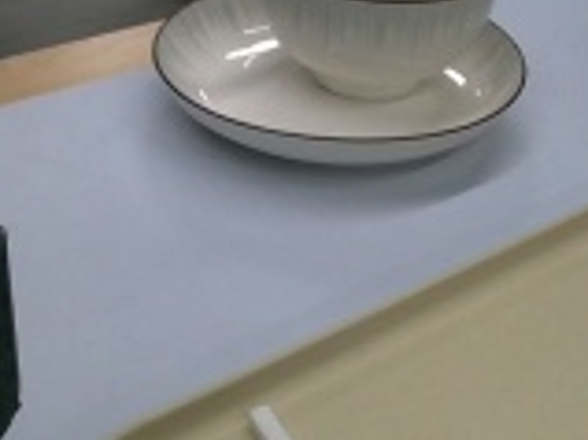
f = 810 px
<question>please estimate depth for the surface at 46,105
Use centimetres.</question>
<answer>40.5 cm</answer>
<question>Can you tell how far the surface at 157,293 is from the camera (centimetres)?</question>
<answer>29.7 cm</answer>
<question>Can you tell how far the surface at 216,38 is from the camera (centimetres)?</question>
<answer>43.1 cm</answer>
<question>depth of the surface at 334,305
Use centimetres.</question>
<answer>29.6 cm</answer>
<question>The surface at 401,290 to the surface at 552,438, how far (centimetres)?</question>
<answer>7.8 cm</answer>
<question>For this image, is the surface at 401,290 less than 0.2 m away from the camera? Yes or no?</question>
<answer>no</answer>
